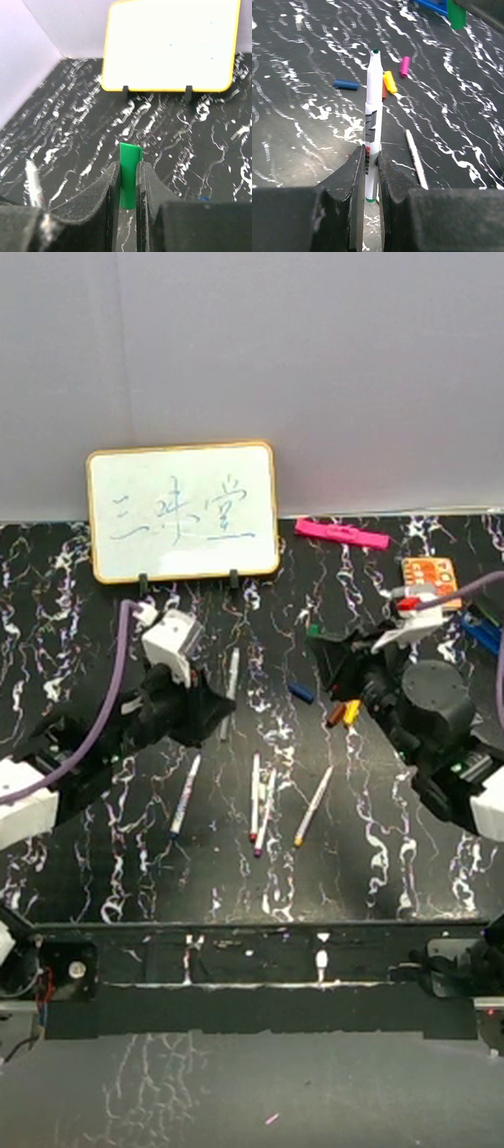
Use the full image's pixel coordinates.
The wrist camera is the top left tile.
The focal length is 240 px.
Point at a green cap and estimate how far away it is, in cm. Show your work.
Location: (128, 182)
Opposite edges: (130, 143), (130, 209)
Apparent size = 209 - 143 = 66 px
Real size ≈ 4.2 cm
Distance from the camera = focal length * real size / apparent size = 240 * 4.2 / 66 = 15.3 cm
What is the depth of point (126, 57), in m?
0.543
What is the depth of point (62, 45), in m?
0.799
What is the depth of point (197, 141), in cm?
41.8
